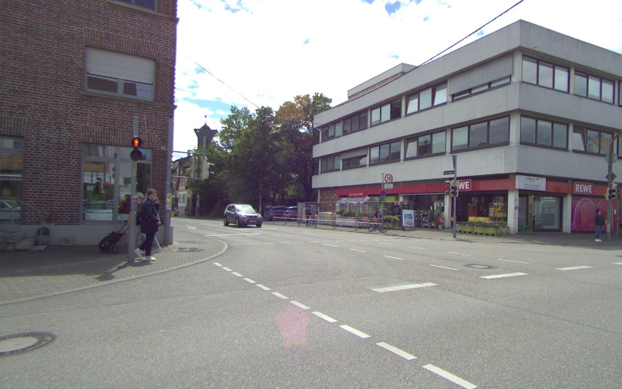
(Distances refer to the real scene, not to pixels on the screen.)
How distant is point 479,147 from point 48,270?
79.2ft

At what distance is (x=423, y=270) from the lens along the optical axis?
863 centimetres

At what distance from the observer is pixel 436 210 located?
28.0 meters

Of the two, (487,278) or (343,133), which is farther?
(343,133)

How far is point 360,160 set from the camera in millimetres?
43850

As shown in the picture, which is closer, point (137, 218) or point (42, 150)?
point (137, 218)

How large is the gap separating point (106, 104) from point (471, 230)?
21.3 meters

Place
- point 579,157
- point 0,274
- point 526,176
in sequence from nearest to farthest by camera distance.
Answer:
point 0,274 < point 526,176 < point 579,157

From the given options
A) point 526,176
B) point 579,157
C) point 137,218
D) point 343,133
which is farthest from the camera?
point 343,133

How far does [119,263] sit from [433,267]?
733cm

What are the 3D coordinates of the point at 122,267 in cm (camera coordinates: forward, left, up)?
(815, 406, -151)

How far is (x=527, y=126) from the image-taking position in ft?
91.0

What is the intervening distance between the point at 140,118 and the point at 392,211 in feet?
66.9

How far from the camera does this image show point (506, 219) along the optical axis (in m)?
23.7

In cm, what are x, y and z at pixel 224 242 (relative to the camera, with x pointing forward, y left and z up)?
(1359, 308, -166)

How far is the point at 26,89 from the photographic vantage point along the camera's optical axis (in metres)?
11.2

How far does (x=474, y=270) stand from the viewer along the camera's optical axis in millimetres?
8680

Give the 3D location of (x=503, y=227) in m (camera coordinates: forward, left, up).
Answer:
(23.49, -11.77, -1.96)

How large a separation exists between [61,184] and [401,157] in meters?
26.5

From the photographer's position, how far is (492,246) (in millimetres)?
14758

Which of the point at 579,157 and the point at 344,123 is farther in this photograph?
the point at 344,123

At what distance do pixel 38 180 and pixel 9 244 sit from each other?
2.15 meters

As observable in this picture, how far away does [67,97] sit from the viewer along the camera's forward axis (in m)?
11.7
